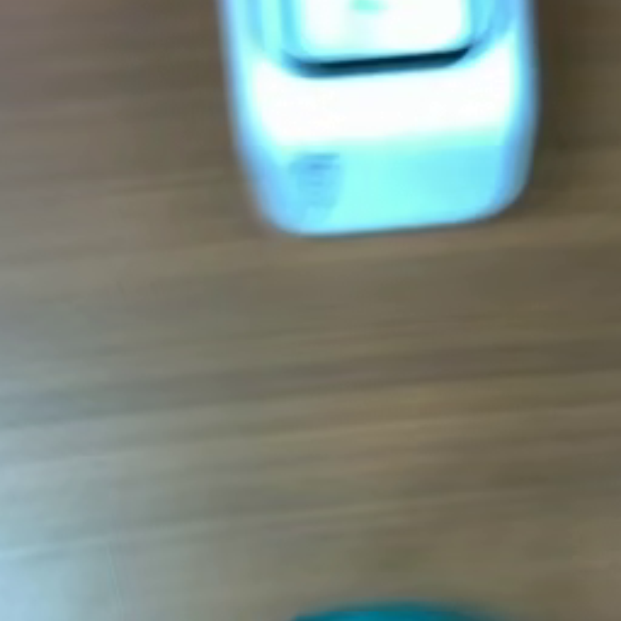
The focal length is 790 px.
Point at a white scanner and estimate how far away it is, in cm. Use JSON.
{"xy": [382, 76], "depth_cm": 25.2}
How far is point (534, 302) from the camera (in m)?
0.302
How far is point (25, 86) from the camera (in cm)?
32.4
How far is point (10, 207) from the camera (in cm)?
31.1
